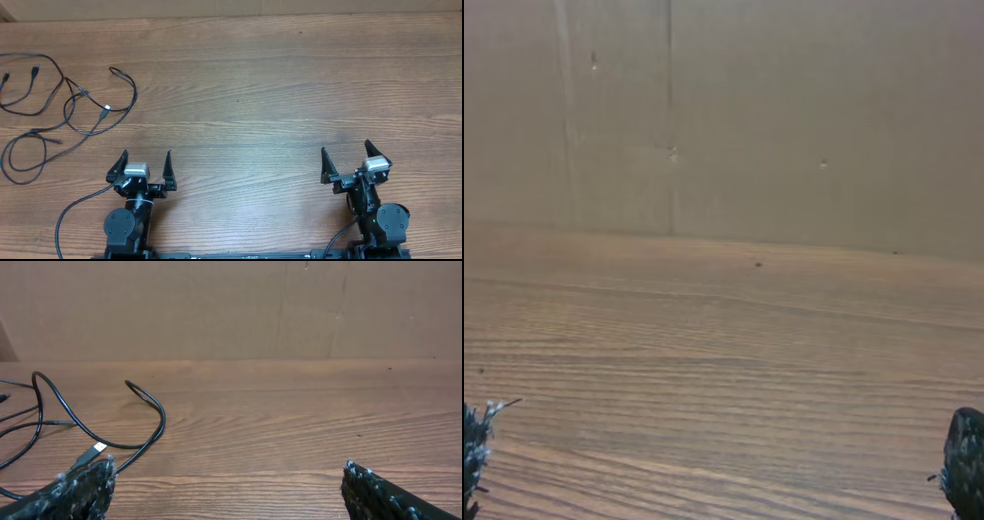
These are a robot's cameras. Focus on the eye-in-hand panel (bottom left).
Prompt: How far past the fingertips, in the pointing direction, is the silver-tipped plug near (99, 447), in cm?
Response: 18.8 centimetres

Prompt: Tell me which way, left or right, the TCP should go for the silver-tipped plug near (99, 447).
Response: left

